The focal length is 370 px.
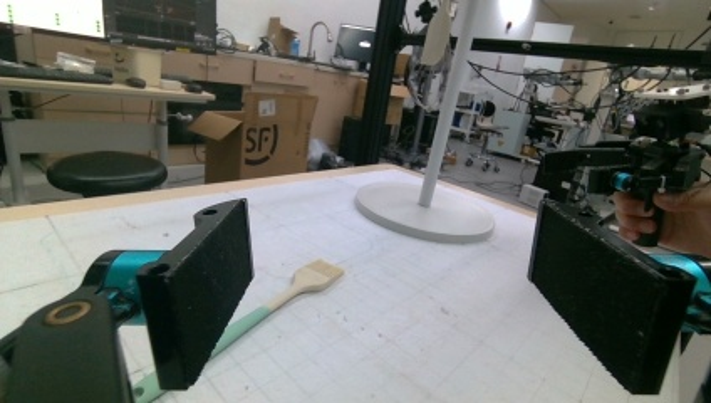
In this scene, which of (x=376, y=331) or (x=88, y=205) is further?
(x=88, y=205)

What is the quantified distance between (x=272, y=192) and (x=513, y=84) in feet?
15.86

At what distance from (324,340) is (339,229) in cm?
19.8

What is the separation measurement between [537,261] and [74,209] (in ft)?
1.52

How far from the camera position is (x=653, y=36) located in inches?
165.33

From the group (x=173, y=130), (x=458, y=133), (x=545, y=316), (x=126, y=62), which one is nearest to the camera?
(x=545, y=316)

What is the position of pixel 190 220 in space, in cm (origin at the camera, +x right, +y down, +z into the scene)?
(-18.7, 2.3, 41.1)

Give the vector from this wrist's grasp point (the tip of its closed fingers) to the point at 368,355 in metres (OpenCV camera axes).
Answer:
(-0.001, 0.101, 0.141)

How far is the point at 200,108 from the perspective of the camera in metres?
2.13

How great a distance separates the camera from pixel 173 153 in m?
2.56

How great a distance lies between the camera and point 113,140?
69.51 inches

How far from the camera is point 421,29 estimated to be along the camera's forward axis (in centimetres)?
143.8

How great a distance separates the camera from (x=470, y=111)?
4547 millimetres

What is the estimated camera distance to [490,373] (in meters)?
0.26

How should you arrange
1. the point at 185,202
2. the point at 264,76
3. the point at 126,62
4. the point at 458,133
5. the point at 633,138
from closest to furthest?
the point at 633,138 < the point at 185,202 < the point at 126,62 < the point at 264,76 < the point at 458,133

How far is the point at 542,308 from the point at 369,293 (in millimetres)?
169

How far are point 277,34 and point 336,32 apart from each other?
30.67 inches

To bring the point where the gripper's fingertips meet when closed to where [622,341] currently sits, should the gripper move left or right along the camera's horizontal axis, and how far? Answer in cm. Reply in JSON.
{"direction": "right", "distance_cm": 4.2}

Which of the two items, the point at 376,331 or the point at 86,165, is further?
the point at 86,165

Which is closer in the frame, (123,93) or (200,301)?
(200,301)

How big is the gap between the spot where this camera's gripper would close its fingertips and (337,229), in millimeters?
338

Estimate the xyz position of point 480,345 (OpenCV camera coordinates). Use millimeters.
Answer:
(98, 113, 283)

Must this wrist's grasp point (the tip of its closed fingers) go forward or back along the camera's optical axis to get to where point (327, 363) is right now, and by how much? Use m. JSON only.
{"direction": "forward", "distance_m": 0.129}

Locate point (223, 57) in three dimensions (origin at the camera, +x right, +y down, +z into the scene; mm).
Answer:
(-953, -1034, 2622)

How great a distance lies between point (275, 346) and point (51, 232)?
26.0 cm

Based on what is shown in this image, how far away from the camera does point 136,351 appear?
0.23 meters

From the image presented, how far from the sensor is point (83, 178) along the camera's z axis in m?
1.03
